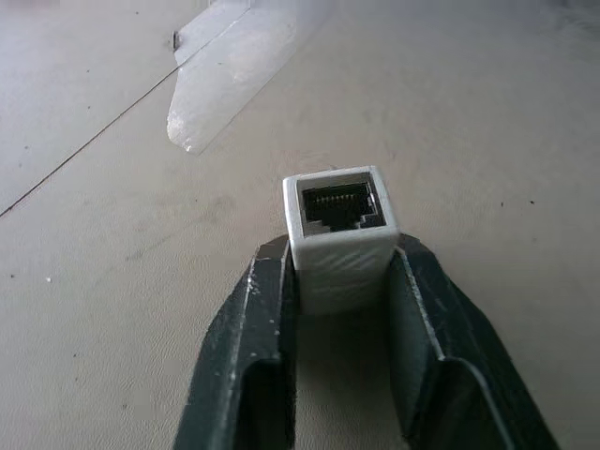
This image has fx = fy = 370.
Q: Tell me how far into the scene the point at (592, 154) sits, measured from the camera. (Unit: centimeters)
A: Maybe 12.1 centimeters.
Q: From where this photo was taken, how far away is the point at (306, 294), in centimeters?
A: Depth: 8.3 centimeters.
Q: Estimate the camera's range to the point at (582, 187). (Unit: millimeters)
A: Somewhere near 114 millimeters.
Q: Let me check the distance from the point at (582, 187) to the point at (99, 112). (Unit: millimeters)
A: The distance is about 180 millimeters.
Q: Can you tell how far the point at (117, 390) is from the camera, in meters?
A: I'd estimate 0.087 meters.
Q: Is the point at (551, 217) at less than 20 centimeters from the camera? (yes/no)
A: Yes.
